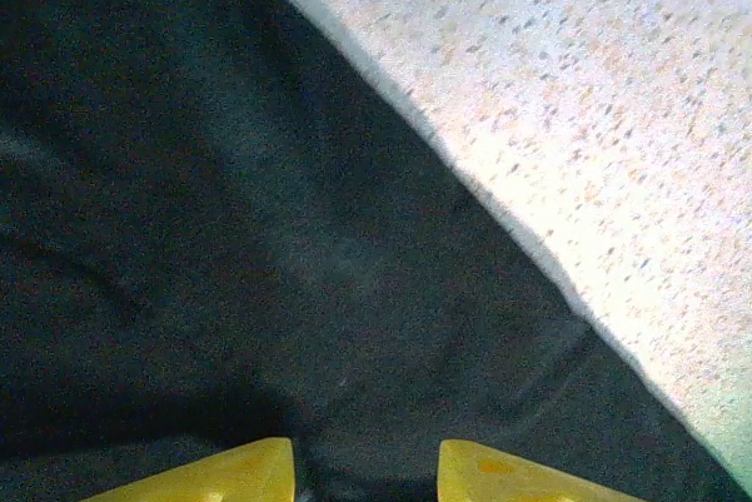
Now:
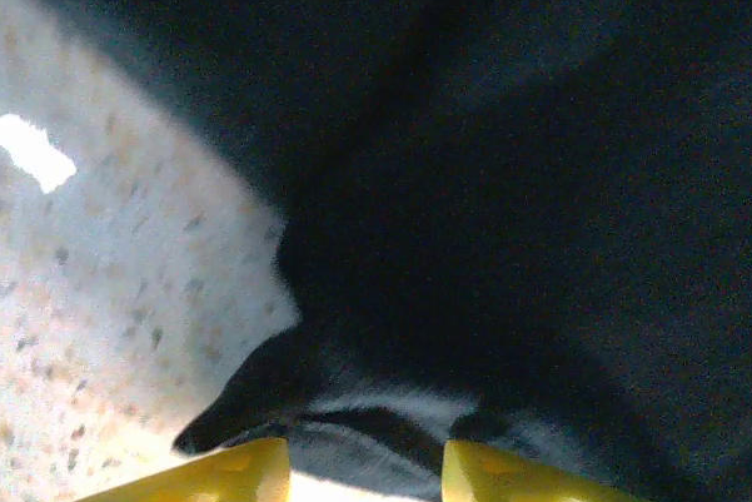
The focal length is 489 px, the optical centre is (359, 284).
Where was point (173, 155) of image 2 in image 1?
out of view
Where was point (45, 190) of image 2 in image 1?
out of view
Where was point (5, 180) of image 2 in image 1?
out of view
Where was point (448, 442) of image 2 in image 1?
on the gripper
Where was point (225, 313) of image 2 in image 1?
out of view
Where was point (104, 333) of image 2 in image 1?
out of view
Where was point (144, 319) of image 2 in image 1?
out of view
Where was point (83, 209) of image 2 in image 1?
out of view
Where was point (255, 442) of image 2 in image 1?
on the gripper
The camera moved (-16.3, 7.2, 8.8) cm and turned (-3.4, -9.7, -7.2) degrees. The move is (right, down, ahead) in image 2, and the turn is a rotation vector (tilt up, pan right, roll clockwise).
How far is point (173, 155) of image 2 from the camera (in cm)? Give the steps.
In image 1: out of view, so can't triangulate
Depth: about 7.3 cm
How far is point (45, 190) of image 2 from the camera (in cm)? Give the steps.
In image 1: out of view, so can't triangulate
Depth: about 7.2 cm
